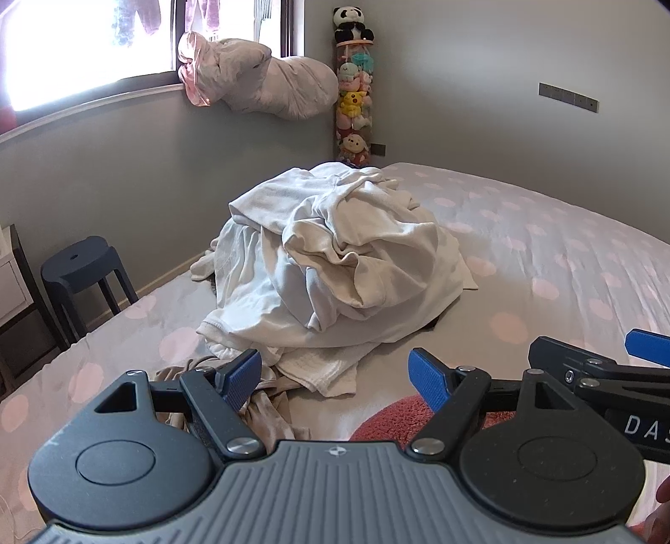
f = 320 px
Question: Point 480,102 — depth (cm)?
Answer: Looks like 171 centimetres.

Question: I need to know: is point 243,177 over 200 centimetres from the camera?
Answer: No.

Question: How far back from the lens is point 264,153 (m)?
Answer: About 1.65 metres from the camera.

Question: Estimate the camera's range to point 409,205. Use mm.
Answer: Roughly 515 millimetres from the viewpoint.

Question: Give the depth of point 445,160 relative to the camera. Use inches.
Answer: Looks like 80 inches.

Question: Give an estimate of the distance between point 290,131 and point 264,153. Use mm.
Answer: Looks like 253 millimetres.

